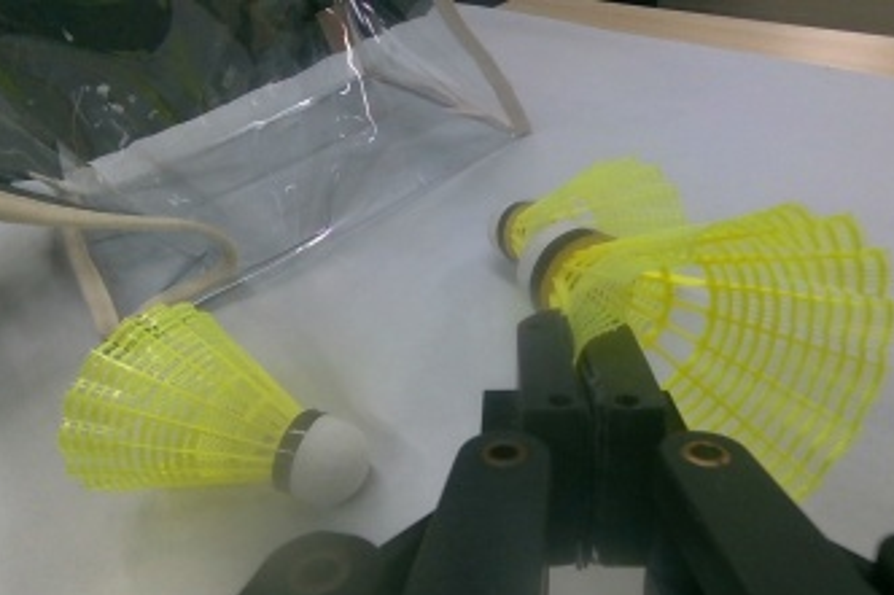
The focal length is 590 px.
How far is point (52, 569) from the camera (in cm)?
18.8
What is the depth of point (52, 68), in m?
0.20
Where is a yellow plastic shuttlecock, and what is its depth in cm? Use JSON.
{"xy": [181, 418], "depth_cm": 16.8}
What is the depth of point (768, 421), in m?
0.14
